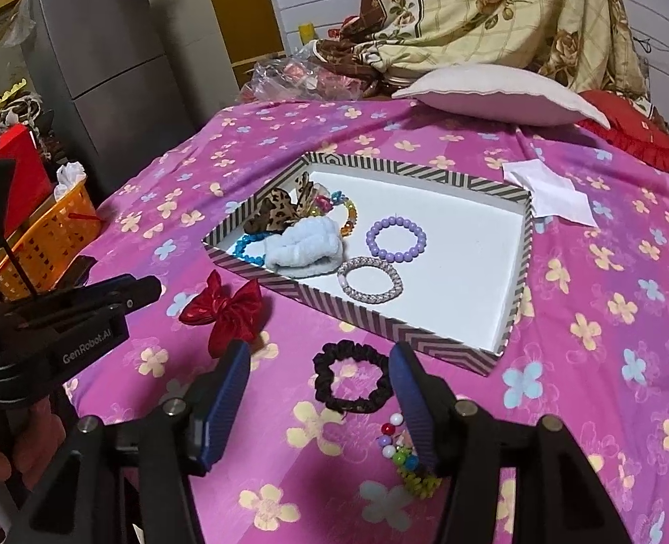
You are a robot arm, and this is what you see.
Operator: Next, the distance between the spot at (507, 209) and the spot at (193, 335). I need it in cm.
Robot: approx 38.8 centimetres
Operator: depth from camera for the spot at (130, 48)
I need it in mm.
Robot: That's 868 millimetres.
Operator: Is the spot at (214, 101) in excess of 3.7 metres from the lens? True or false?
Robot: False
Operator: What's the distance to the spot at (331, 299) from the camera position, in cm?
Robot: The depth is 25.2 centimetres.
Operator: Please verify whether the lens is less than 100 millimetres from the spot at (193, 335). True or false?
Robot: False
